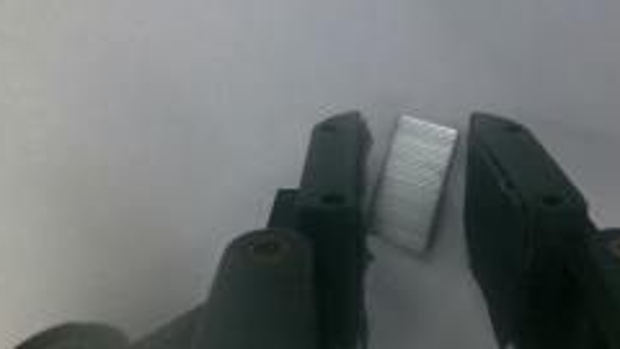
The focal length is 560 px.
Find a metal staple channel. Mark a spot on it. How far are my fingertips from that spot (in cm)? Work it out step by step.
Where the fingertips would meet: at (410, 156), depth ≈ 11.2 cm
Metal staple channel: at (422, 146), depth ≈ 11.0 cm
Ahead = object depth - fingertip depth = 11.0 - 11.2 = -0.2 cm
Right of the fingertips ≈ 0.2 cm
Down from the fingertips ≈ -0.2 cm
Distance = sqrt(ahead^2 + right^2 + down^2) = sqrt((-0.2)^2 + 0.2^2 + (-0.2)^2) = 0.3 cm
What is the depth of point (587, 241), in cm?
6.6
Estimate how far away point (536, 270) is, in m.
0.068
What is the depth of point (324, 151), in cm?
8.6
